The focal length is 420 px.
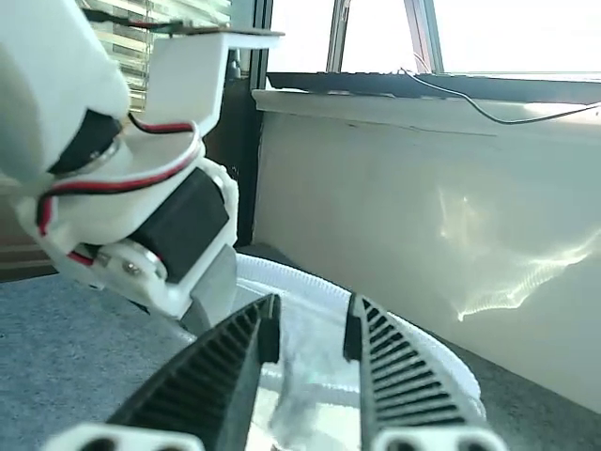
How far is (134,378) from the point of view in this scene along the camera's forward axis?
376 millimetres

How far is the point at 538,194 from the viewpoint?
41.7 centimetres

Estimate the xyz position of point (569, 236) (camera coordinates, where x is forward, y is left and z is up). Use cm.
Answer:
(40.2, -24.4, -1.0)

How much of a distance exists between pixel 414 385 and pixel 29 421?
33.8 centimetres

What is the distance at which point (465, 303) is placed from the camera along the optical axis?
1.600 feet

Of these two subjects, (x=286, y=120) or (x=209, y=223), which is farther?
(x=286, y=120)

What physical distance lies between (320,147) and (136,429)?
0.581 meters

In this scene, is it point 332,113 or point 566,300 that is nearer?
point 566,300

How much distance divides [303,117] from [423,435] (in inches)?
24.16

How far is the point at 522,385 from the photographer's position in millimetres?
431

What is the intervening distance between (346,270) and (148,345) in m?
0.294

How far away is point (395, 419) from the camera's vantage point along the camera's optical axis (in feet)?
0.266

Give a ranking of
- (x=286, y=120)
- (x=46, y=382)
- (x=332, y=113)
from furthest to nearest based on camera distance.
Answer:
(x=286, y=120) > (x=332, y=113) > (x=46, y=382)

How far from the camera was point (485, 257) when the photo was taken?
0.465 metres

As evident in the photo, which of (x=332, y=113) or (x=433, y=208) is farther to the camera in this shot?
(x=332, y=113)

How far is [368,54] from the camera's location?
2.860 feet

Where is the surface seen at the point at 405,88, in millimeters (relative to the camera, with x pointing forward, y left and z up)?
(474, -105, 153)

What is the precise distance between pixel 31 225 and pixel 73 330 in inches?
14.63

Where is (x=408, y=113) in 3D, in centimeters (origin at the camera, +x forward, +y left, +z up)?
(48.4, -11.0, 12.9)

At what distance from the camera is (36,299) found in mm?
497

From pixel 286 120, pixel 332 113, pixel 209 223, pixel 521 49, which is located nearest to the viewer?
pixel 209 223

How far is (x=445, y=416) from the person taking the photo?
0.081 m

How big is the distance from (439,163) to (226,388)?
448 millimetres
